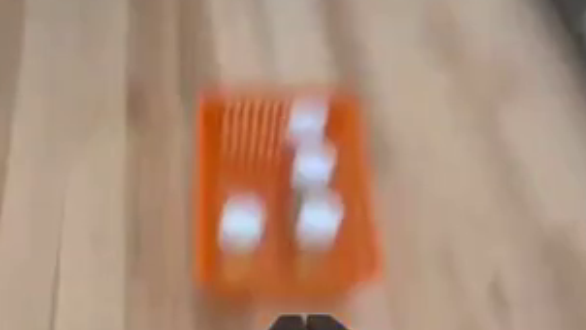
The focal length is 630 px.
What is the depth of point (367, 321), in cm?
42.1
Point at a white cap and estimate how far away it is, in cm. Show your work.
Pixel: (239, 235)
Opposite edges: (242, 195), (242, 251)
Apparent size = 251 - 195 = 56 px
Actual size ~ 3.5 cm
Distance from the camera = focal length * actual size / apparent size = 630 * 3.5 / 56 = 39.4 cm
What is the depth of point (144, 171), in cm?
47.5
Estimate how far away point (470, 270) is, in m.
0.445
